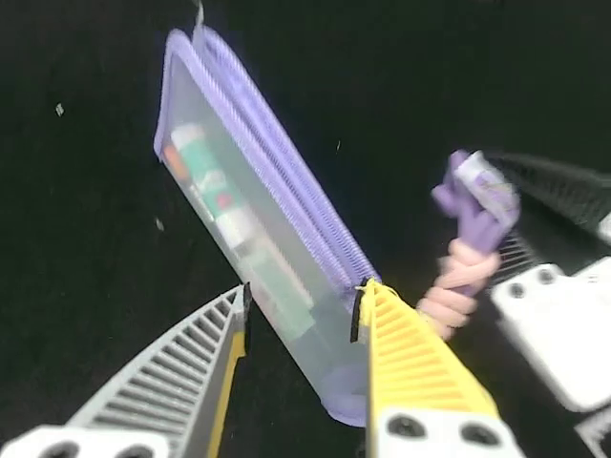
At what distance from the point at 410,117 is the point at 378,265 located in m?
0.126

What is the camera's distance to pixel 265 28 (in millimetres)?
358

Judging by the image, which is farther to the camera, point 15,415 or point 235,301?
point 15,415

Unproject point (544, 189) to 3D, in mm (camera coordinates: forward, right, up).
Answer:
(185, 106, 14)

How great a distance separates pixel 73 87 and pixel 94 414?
1.023 feet

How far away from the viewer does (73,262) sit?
0.295 meters

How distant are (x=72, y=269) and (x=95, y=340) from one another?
50 mm

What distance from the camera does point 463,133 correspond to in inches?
13.91

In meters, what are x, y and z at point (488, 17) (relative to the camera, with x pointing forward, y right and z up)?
(0.385, 0.171, 0.182)

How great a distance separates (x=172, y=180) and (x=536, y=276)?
242 millimetres

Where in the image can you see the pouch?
[251, 239]

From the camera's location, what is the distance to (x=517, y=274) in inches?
6.79

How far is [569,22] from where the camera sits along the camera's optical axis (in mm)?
393

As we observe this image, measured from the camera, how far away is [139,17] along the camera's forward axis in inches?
13.72

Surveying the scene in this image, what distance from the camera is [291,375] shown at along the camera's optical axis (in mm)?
293

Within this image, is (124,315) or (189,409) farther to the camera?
(124,315)

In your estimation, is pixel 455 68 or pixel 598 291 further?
pixel 455 68

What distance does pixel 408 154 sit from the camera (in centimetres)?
34.3
